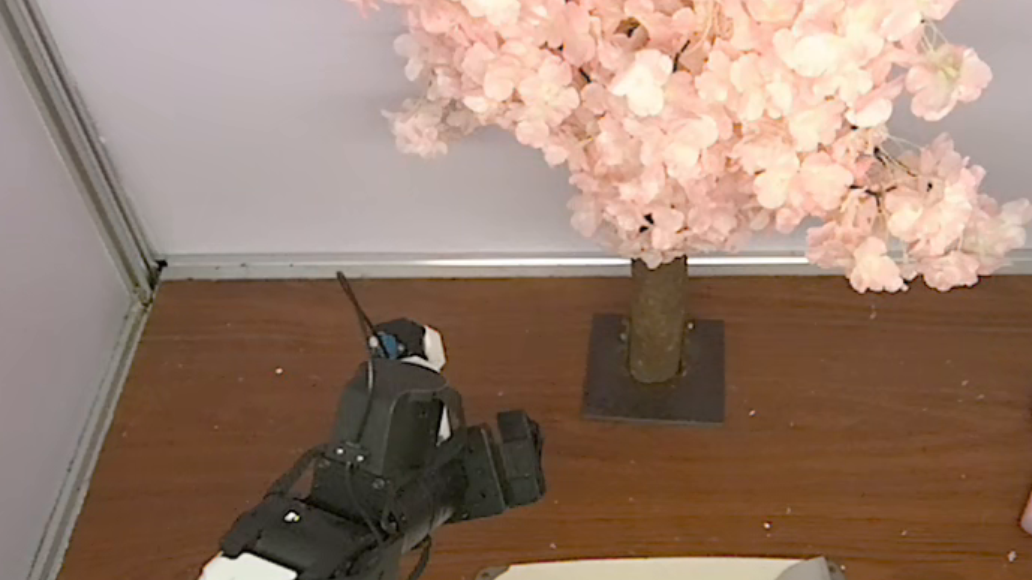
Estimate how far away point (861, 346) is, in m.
1.17
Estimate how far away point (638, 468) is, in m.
1.07
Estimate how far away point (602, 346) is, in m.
1.16
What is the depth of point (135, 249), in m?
1.24
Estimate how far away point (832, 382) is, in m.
1.14
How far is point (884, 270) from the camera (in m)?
0.72
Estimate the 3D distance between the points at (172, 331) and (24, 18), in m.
0.35
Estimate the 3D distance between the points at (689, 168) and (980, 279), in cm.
22.4
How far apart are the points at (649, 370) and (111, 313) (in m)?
0.62
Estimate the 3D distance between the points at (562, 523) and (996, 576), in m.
0.40
